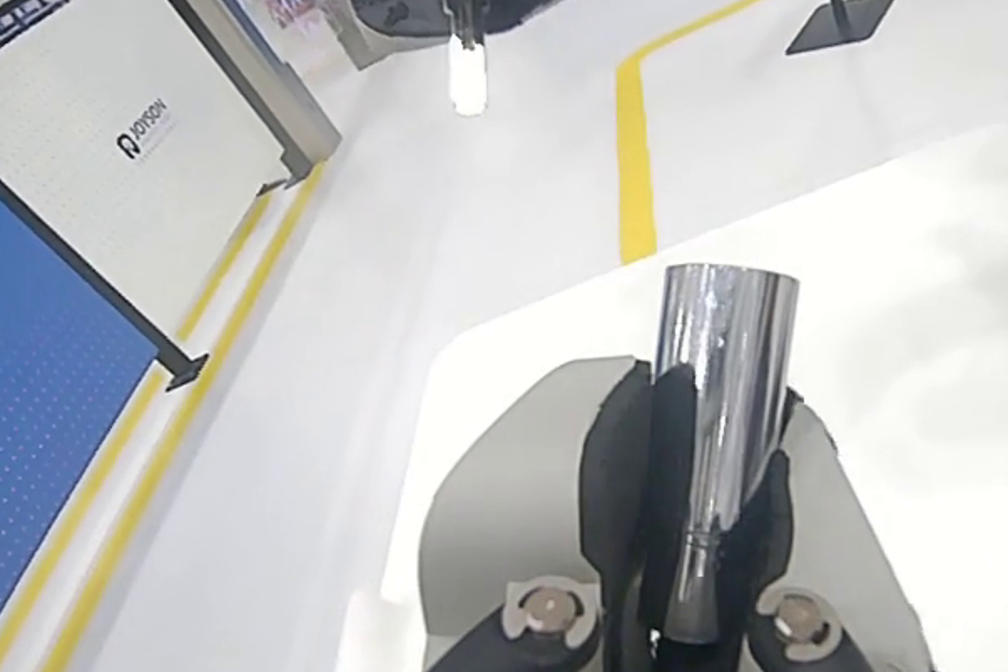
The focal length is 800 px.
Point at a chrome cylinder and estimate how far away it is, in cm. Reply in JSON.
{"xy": [726, 326], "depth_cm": 10.8}
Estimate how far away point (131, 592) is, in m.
2.01
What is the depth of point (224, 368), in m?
2.71
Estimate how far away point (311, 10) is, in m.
4.54
